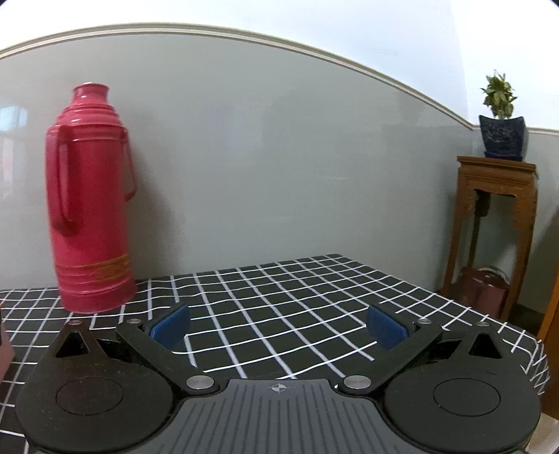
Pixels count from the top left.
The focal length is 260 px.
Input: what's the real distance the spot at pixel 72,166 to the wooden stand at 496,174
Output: 109 centimeters.
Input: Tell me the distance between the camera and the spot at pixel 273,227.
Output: 61 centimeters.
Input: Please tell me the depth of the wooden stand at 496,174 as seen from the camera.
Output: 67 centimeters.
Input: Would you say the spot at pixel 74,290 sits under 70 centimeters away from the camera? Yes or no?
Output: Yes.
